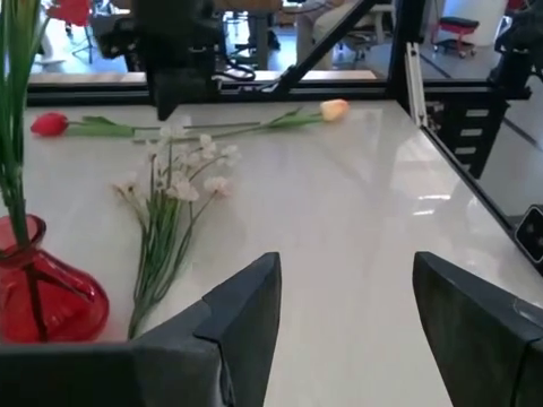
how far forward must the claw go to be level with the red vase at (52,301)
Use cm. 11
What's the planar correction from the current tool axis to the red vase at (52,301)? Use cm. 18 left, 8 down
